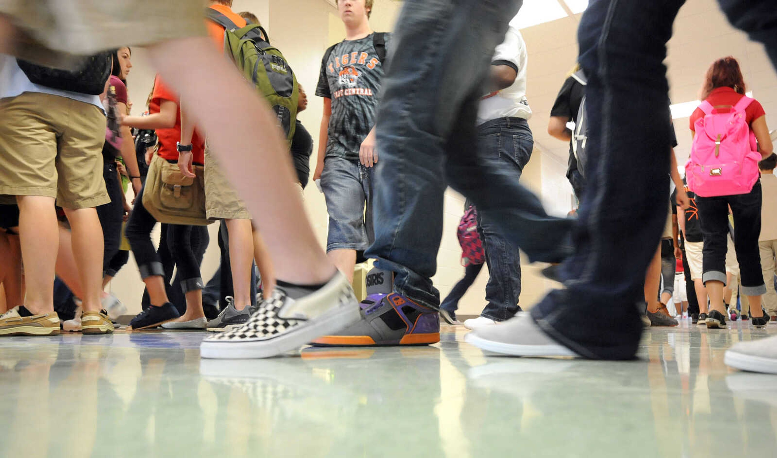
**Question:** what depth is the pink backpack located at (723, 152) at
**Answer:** 3.47 meters or so.

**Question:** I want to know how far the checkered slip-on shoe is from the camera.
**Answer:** Around 1.58 meters.

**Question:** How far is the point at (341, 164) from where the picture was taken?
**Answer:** 2.72 meters.

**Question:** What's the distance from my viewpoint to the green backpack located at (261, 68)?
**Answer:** Roughly 2.65 meters.

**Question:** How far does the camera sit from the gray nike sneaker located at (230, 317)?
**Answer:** It's about 2.76 meters away.

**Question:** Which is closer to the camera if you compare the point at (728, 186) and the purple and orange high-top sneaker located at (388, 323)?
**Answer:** Looks like the purple and orange high-top sneaker located at (388, 323).

